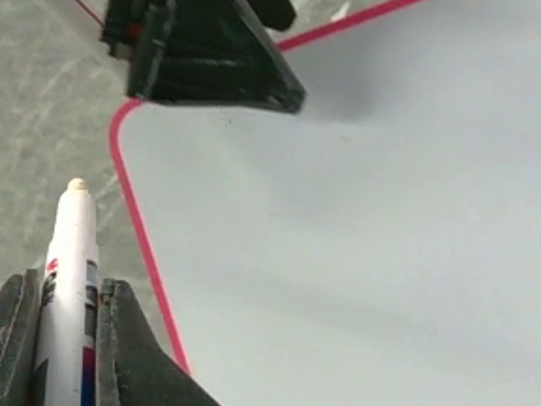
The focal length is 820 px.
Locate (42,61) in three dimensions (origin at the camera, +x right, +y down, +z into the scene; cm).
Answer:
(-22.7, -14.2, 78.5)

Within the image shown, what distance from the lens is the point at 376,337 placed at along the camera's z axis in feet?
1.52

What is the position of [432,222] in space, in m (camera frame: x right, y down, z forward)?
(0.080, 0.010, 0.444)

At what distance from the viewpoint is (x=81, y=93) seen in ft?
2.45

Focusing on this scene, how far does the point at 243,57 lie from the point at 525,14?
13.7 cm

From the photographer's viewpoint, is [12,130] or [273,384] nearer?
[273,384]

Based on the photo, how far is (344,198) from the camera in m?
0.45

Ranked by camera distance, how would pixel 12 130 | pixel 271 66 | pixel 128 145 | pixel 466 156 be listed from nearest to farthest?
pixel 271 66 < pixel 466 156 < pixel 128 145 < pixel 12 130

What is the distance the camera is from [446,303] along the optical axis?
0.45 meters

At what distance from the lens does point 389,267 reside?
453 mm

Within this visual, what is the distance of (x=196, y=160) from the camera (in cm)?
46.0

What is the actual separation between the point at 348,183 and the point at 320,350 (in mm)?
97

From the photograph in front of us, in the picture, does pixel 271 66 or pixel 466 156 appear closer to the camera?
pixel 271 66

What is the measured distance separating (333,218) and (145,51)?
15.2 centimetres

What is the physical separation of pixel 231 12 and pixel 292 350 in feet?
0.68

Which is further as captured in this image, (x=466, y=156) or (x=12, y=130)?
(x=12, y=130)

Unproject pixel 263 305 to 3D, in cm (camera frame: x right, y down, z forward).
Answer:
(-0.6, 5.8, 47.2)

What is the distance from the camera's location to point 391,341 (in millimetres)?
463

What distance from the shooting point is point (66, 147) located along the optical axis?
2.379 ft

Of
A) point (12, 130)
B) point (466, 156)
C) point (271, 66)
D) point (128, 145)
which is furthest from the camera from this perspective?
point (12, 130)

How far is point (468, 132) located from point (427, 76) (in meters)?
0.04

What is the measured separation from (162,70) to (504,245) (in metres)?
0.20

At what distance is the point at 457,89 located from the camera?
1.394 ft
